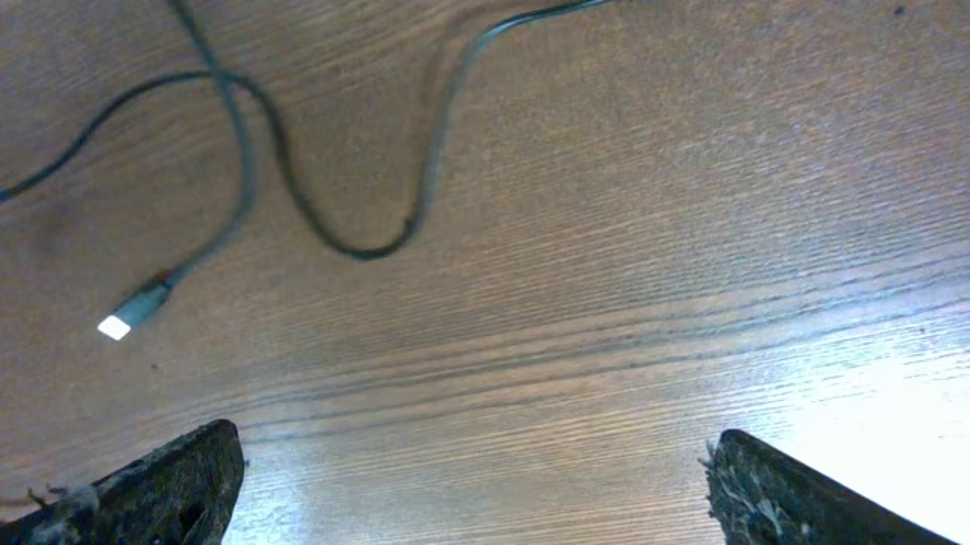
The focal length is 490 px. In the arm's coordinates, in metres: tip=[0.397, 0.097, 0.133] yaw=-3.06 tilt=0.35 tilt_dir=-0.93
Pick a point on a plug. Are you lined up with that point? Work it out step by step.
Plug: at (146, 302)
Going straight down, the gripper lands at: (539, 307)
Error right in the image: about -0.219 m
Error up in the image: about -0.007 m
Image right, in the arm's axes = (cos(yaw), sin(yaw)) = (cos(-3.06), sin(-3.06)) = (-0.997, -0.082)
Image up, in the arm's axes = (-sin(yaw), cos(yaw)) = (0.082, -0.997)
Move = error right * image right + error up * image up = -0.219 * (-0.997, -0.082) + (-0.007) * (0.082, -0.997) = (0.218, 0.025) m
Goal = tip + move = (0.397, 0.097) + (0.218, 0.025) = (0.615, 0.122) m
Distance to move = sqrt(0.218^2 + 0.025^2) = 0.219 m
Lined up (within 0.02 m)? 0.219 >= 0.02, so no
